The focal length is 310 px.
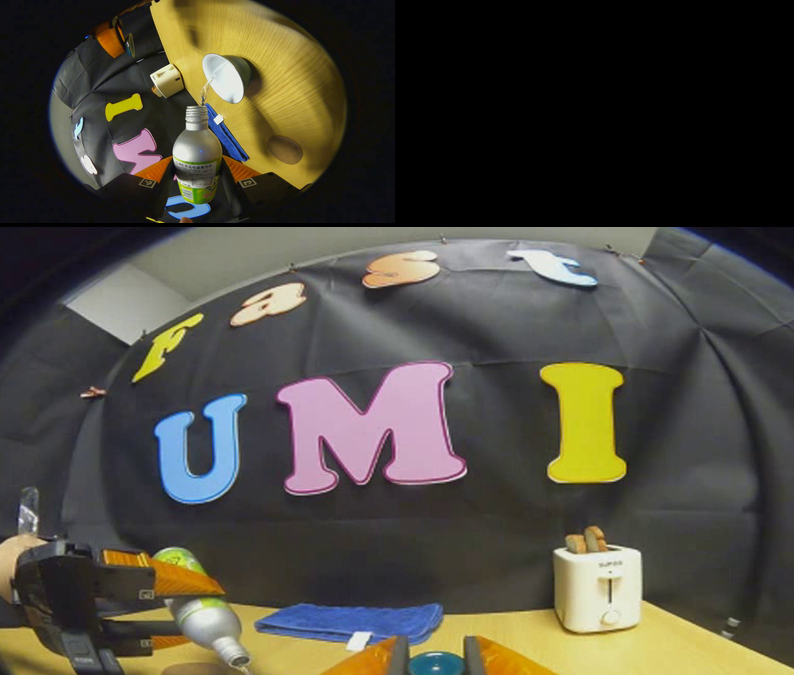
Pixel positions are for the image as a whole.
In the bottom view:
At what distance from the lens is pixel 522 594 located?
498mm

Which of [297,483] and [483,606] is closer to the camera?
[483,606]

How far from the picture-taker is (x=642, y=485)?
451 millimetres

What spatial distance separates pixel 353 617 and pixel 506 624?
298mm

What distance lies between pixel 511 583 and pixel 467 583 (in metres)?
0.085

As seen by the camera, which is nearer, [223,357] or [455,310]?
[455,310]

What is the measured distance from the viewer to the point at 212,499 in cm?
67.3

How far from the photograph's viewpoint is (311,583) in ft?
1.984

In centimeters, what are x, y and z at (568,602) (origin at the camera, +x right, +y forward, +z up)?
(24.5, 34.2, -22.9)

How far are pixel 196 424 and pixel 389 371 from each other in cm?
54.1

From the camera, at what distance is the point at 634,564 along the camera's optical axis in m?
0.312

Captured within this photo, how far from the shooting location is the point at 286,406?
64.4 centimetres

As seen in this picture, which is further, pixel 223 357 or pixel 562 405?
pixel 223 357

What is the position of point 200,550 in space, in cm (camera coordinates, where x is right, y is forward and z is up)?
(-55.6, 68.4, -25.4)

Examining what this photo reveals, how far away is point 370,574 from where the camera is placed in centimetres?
57.8

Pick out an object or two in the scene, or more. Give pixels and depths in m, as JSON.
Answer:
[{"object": "white toaster", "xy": [597, 587], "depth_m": 0.321}, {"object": "blue teacup lid", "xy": [437, 670], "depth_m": 0.094}]

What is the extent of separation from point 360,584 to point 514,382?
0.547 m

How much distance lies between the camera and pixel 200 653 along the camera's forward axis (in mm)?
325
